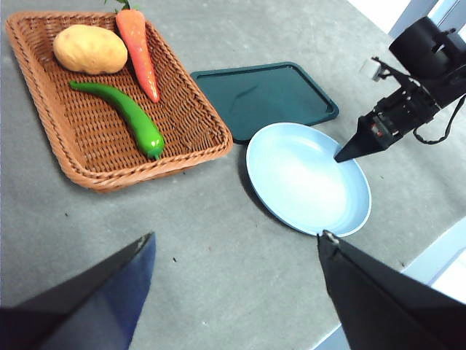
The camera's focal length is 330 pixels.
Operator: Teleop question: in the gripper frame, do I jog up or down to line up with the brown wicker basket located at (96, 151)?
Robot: Down
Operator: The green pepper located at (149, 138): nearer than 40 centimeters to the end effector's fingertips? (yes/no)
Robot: Yes
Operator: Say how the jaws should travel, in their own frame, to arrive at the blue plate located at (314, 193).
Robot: Right by 11.5 centimeters, down by 12.7 centimeters, forward by 34.0 centimeters
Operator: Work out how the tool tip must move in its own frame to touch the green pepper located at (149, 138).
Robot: Left by 10.6 centimeters, down by 2.6 centimeters, forward by 27.1 centimeters
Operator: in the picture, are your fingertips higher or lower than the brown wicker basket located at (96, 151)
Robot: Lower
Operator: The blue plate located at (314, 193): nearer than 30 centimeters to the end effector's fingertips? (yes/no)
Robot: No
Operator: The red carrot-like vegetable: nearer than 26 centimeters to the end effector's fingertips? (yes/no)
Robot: No
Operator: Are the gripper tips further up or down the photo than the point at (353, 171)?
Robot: Down
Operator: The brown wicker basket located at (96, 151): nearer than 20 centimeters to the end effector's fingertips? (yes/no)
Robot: No
